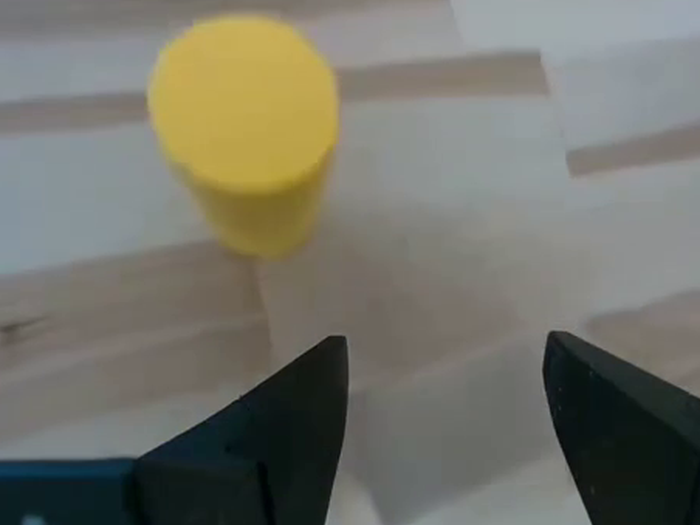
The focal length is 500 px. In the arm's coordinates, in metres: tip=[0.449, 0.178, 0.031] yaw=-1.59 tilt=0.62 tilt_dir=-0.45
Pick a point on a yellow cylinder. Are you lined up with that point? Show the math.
Yellow cylinder: pixel (242, 90)
Going straight down, the gripper lands at: (396, 362)
Offset right in the picture ≈ -0.045 m
Offset up in the picture ≈ 0.042 m
Picture right, in the arm's axes = (cos(yaw), sin(yaw)) = (cos(-1.59), sin(-1.59)) = (-0.019, -1.000)
Picture up, in the arm's axes = (-sin(yaw), cos(yaw)) = (1.000, -0.019)
Move = offset right × picture right + offset up × picture up = -0.045 × (-0.019, -1.000) + 0.042 × (1.000, -0.019) = (0.043, 0.044) m
New position = tip + move = (0.449, 0.178) + (0.043, 0.044) = (0.492, 0.222) m
Length of the move = √(0.043² + 0.044²) = 0.062 m
Lined up (within 0.02 m)? 0.062 ≥ 0.02, so no
